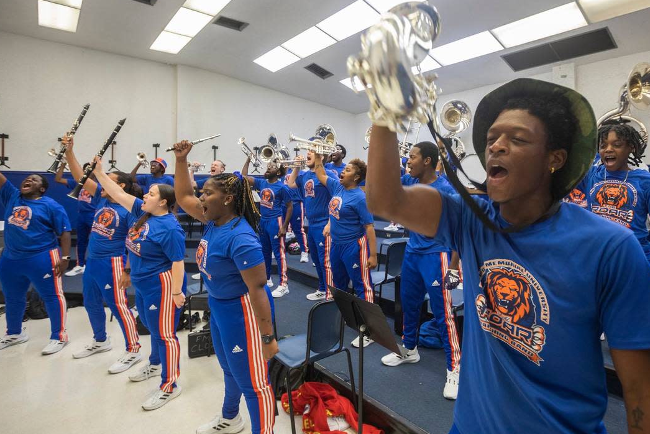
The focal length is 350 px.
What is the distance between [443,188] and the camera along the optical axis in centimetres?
327

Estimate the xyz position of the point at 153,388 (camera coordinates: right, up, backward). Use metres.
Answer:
(-1.70, -1.71, -3.55)

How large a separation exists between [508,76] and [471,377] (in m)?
9.16

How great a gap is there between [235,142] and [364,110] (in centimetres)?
502

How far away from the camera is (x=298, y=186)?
6605mm

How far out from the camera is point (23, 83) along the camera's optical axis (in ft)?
27.2

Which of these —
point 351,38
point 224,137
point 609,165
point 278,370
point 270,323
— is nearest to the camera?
point 270,323

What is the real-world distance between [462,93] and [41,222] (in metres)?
9.74

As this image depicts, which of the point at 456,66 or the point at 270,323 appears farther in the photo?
the point at 456,66

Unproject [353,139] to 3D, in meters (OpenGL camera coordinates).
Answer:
(1.15, 3.08, -13.96)

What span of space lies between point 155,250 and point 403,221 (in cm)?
273

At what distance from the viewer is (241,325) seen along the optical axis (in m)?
2.35

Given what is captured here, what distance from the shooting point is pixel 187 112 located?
10.2m

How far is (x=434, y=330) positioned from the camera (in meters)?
3.91

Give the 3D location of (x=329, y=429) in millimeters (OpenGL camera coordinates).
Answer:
(37, -1664, -2805)

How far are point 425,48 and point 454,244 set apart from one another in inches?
24.8

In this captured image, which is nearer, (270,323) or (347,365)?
(270,323)

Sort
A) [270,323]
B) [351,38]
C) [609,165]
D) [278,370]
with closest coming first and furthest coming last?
1. [270,323]
2. [609,165]
3. [278,370]
4. [351,38]

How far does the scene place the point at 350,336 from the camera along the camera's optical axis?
4.23 meters

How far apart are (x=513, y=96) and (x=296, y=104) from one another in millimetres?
11922

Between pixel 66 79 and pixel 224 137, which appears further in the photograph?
pixel 224 137

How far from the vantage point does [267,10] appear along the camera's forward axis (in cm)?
707

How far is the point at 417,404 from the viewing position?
2840mm
